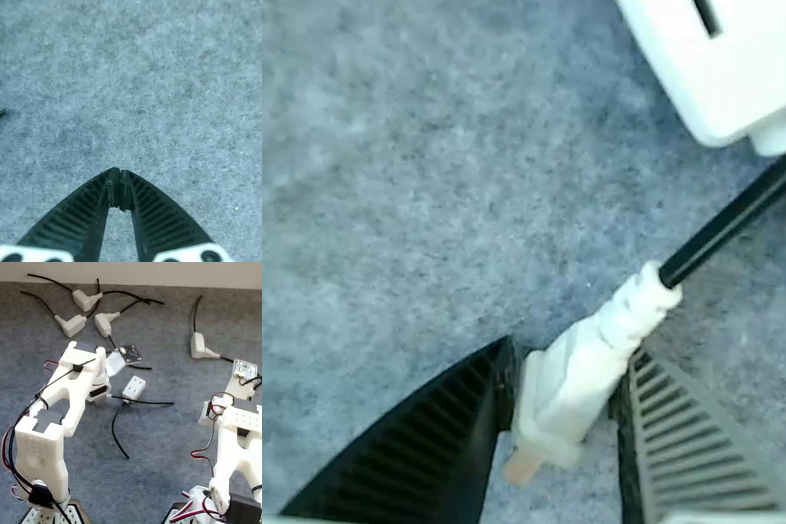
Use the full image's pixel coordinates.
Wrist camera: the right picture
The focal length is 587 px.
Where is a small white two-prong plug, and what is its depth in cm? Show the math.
Pixel: (579, 371)
Opposite edges: (548, 348), (613, 391)
Span in pixels = √((613 − 548)² + (391 − 348)²) = 78 px
Real span ≈ 1.5 cm
Depth = focal length × real span / span in pixels = 587 × 1.5 / 78 = 11.3 cm
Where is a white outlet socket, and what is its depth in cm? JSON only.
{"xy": [757, 39], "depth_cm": 7.9}
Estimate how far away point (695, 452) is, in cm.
9.1
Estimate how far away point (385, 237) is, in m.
0.112
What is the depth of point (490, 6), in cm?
9.4
